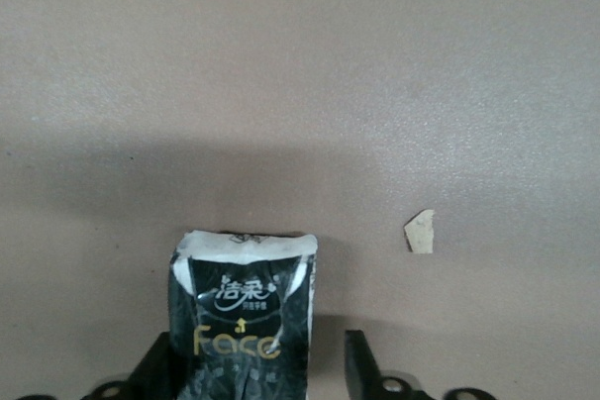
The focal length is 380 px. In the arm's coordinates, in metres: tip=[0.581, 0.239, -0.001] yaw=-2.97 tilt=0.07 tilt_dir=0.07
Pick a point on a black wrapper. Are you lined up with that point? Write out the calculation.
Black wrapper: pixel (243, 334)
Where the gripper would land: (262, 345)
Gap right in the picture ≈ -0.002 m
Gap up in the picture ≈ 0.021 m
Picture right, in the arm's axes = (cos(yaw), sin(yaw)) = (cos(-2.97), sin(-2.97)) = (-0.985, -0.171)
Picture up, in the arm's axes = (-sin(yaw), cos(yaw)) = (0.171, -0.985)
Move = gap right · picture right + gap up · picture up = -0.002 · (-0.985, -0.171) + 0.021 · (0.171, -0.985) = (0.006, -0.020) m
New position = tip + move = (0.581, 0.239) + (0.006, -0.020) = (0.587, 0.219) m
Length of the move = √(0.006² + (-0.020)²) = 0.021 m
Lined up (within 0.02 m)? 0.021 ≥ 0.02, so no
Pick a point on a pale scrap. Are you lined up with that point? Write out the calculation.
Pale scrap: pixel (419, 231)
Where the gripper would land: (262, 345)
Gap right in the picture ≈ 0.065 m
Gap up in the picture ≈ 0.050 m
Picture right, in the arm's axes = (cos(yaw), sin(yaw)) = (cos(-2.97), sin(-2.97)) = (-0.985, -0.171)
Picture up, in the arm's axes = (-sin(yaw), cos(yaw)) = (0.171, -0.985)
Move = gap right · picture right + gap up · picture up = 0.065 · (-0.985, -0.171) + 0.050 · (0.171, -0.985) = (-0.055, -0.060) m
New position = tip + move = (0.581, 0.239) + (-0.055, -0.060) = (0.526, 0.179) m
Length of the move = √((-0.055)² + (-0.060)²) = 0.081 m
Lined up (within 0.02 m)? 0.081 ≥ 0.02, so no
